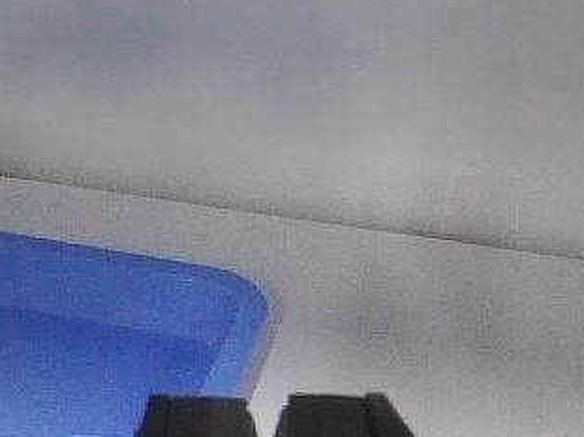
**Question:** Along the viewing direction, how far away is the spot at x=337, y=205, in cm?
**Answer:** roughly 59.4 cm

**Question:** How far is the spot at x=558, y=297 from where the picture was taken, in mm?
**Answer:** roughly 526 mm

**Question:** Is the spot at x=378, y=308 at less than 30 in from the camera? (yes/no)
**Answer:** yes

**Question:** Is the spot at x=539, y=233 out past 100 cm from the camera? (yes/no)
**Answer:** no

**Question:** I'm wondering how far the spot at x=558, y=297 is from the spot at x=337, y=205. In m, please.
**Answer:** roughly 0.148 m

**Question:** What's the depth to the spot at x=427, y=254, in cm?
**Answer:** roughly 56.0 cm

